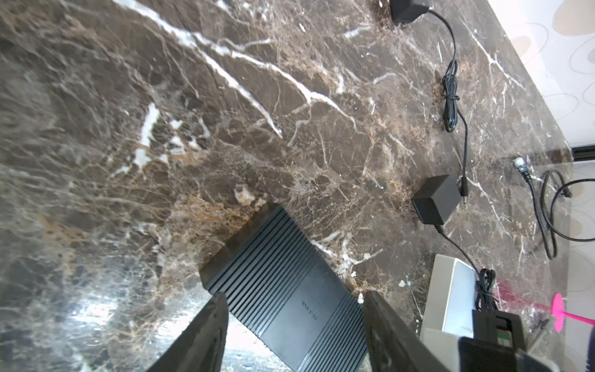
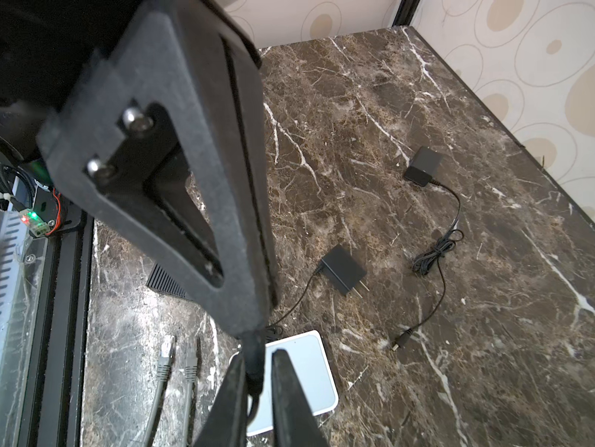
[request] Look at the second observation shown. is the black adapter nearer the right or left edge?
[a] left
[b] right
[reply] [b] right
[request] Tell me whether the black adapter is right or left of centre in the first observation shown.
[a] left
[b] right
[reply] [b] right
